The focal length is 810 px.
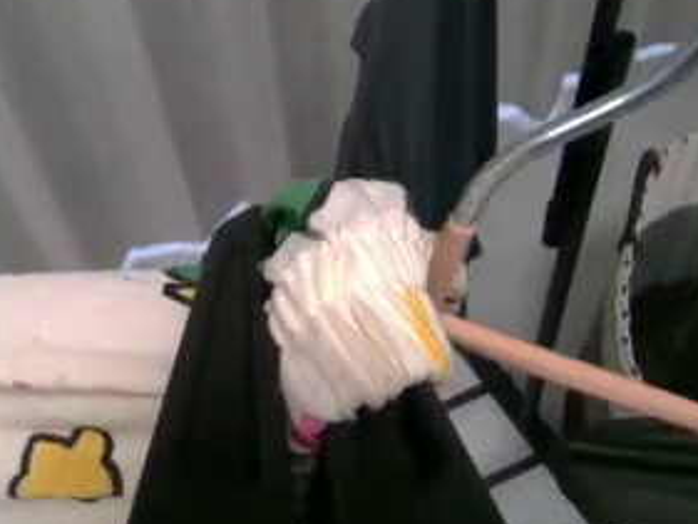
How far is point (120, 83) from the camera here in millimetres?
1268

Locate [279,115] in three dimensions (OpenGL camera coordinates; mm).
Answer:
(-131, 266, -1462)

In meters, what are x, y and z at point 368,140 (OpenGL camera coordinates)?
(0.011, 0.081, -0.546)

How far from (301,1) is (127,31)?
292 millimetres

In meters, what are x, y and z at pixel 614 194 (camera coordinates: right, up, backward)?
(0.376, 0.098, -1.250)

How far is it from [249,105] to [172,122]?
0.459 ft

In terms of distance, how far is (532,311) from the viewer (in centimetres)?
148.9

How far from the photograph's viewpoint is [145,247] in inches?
61.73

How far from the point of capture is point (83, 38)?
3.891 ft

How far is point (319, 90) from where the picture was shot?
1.468m

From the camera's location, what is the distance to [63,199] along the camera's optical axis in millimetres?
1374

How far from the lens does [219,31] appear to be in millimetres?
1277

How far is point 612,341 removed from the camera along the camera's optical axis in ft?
3.267

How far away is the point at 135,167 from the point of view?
1.408m
